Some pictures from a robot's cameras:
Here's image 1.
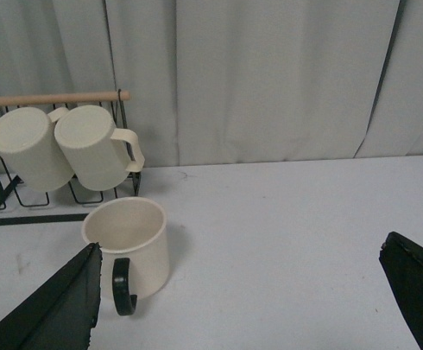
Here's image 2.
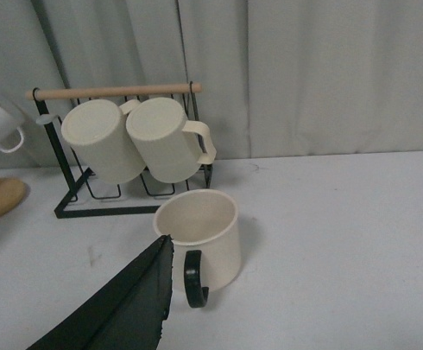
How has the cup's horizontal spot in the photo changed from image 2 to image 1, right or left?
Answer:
left
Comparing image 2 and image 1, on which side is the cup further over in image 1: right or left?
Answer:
left
